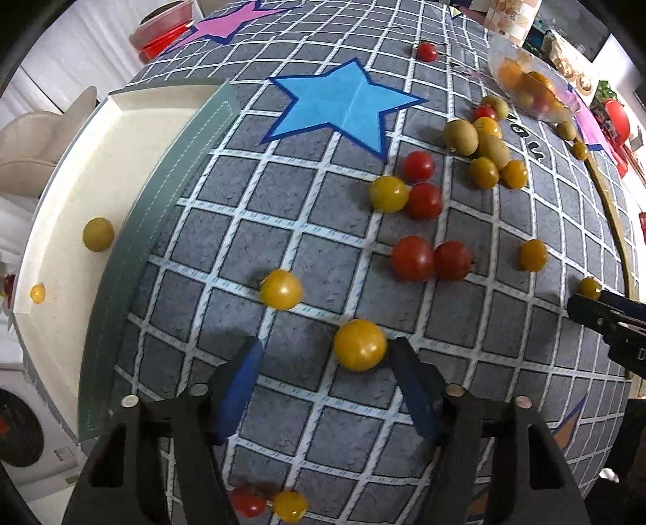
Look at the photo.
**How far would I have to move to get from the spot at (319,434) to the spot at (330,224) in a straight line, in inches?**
4.5 inches.

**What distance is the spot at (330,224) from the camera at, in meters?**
0.136 meters.

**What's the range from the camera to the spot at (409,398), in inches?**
3.3 inches.

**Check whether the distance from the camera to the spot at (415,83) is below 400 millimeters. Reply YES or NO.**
YES.

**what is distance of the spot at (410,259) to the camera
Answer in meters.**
0.113 meters.

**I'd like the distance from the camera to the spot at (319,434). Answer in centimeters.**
11.3 centimeters.

